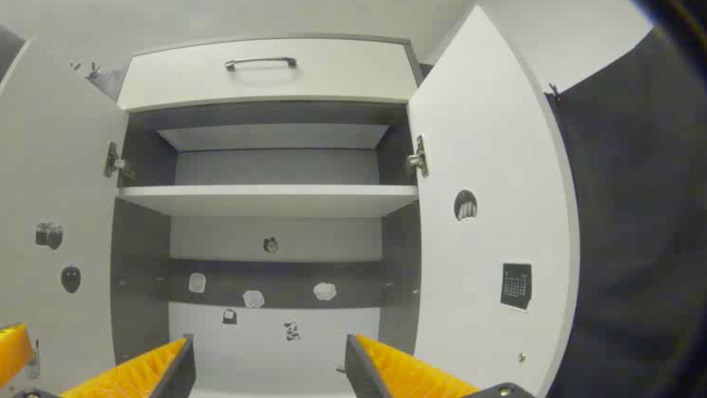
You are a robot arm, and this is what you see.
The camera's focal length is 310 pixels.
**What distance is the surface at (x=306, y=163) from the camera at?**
around 68.1 centimeters

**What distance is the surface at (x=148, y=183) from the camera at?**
around 46.5 centimeters

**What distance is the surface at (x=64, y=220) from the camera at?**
around 22.8 centimeters

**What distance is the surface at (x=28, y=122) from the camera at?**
around 15.9 centimeters

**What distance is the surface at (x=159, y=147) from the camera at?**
around 50.7 centimeters

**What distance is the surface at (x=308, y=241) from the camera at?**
around 66.2 centimeters

